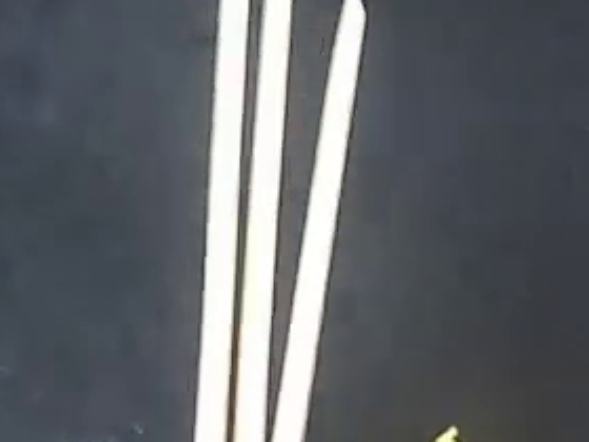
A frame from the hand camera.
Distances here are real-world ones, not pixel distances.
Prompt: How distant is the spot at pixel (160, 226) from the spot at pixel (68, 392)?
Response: I'd say 1.9 in.

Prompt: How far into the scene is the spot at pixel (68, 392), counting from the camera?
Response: The camera is 8.4 in from the spot at pixel (68, 392).

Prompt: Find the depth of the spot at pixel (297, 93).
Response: It's about 10.1 in away.

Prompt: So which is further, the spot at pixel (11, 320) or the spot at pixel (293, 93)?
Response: The spot at pixel (293, 93) is farther.

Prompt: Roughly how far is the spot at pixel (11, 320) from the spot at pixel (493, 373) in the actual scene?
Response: Estimated: 4.6 in.

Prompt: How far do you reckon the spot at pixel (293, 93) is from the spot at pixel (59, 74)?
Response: Just about 2.4 in.

